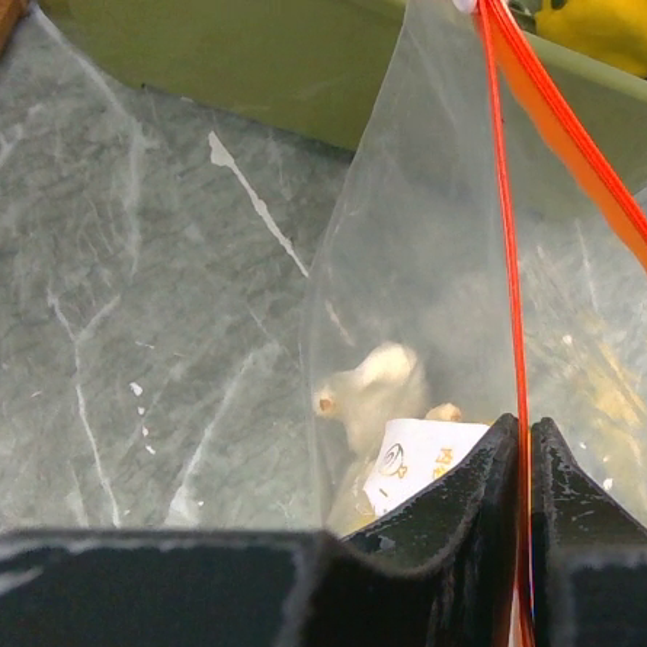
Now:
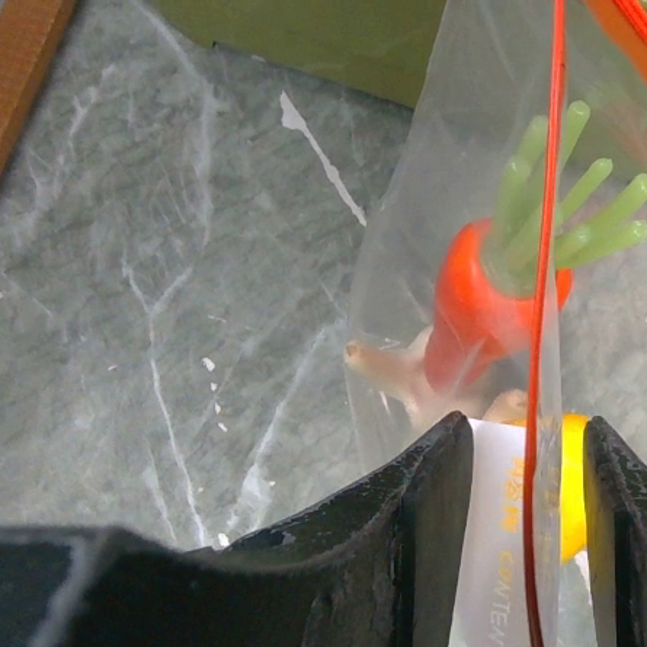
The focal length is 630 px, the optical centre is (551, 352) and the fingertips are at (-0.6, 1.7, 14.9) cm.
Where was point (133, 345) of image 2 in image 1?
[57, 371]
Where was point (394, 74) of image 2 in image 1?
[319, 116]
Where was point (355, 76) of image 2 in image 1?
[282, 117]
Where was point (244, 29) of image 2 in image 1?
[173, 73]
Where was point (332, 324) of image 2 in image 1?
[260, 349]
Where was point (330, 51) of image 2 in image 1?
[257, 94]
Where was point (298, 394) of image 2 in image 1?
[227, 416]
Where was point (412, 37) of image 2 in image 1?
[335, 82]
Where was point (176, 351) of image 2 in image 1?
[103, 376]
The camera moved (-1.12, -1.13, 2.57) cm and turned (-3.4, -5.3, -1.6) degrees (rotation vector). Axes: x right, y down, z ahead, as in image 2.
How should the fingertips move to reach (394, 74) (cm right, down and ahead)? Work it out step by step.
Match in image 1: (319, 116)
Lens distortion: small
Corrected for the turn = (319, 116) rotated by (3.4, 5.3, 1.6) degrees = (386, 74)
Parallax in x = 386 - 394 = -8 px, too small to triangulate
Estimated depth ≈ 30.5 cm
Right of the camera = (x - centre x) · depth / focal length = (394 - 551) · 30.5 / 630 = -7.6 cm
Down from the camera = (y - centre y) · depth / focal length = (74 - 352) · 30.5 / 630 = -13.5 cm
Offset = (right, down, depth) - fingertips = (-7.6, -13.5, 30.5) - (-0.6, 1.7, 14.9) = (-7.0, -15.2, 15.6) cm
Would the fingertips close on that exact spot? no
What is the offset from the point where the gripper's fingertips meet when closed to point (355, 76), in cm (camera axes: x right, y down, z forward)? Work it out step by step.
Match in image 1: (282, 117)
Lens distortion: small
Corrected for the turn = (282, 117) rotated by (3.4, 5.3, 1.6) degrees = (350, 76)
Parallax in x = 350 - 355 = -5 px, too small to triangulate
Estimated depth ≈ 31.3 cm
Right of the camera ≈ -9.8 cm
Down from the camera ≈ -13.9 cm
Offset = (right, down, depth) - fingertips = (-9.8, -13.9, 31.3) - (-0.6, 1.7, 14.9) = (-9.2, -15.6, 16.4) cm
Would the fingertips close on that exact spot? no
